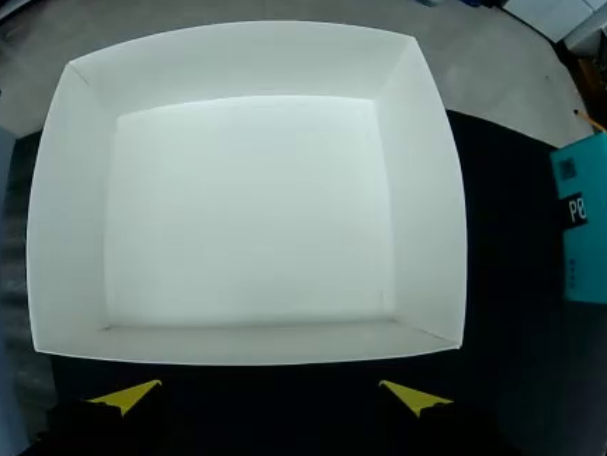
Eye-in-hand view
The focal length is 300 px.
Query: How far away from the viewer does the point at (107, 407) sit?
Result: 0.060 m
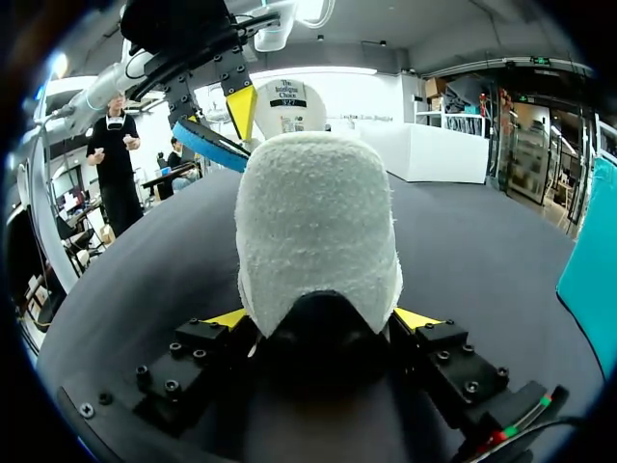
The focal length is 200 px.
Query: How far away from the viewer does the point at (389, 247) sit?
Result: 0.077 m
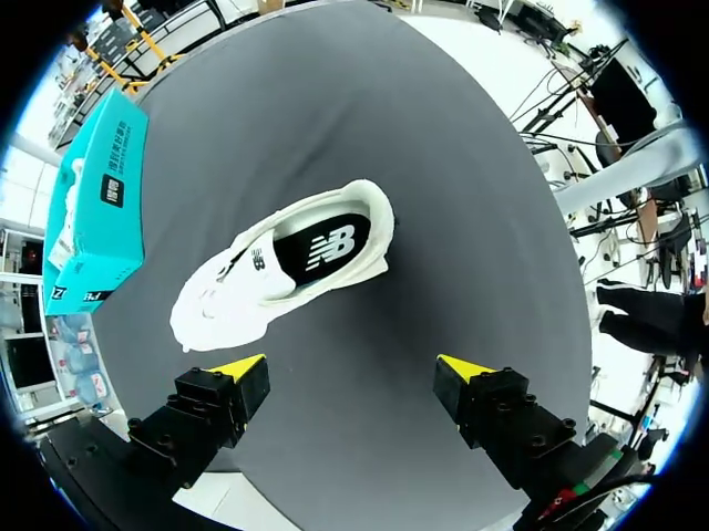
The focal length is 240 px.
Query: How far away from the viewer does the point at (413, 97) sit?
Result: 0.291 m
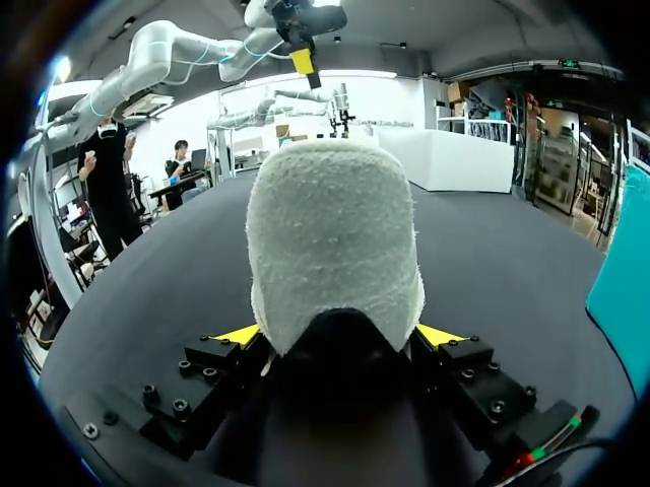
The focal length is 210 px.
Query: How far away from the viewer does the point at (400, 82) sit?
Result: 3.633 m
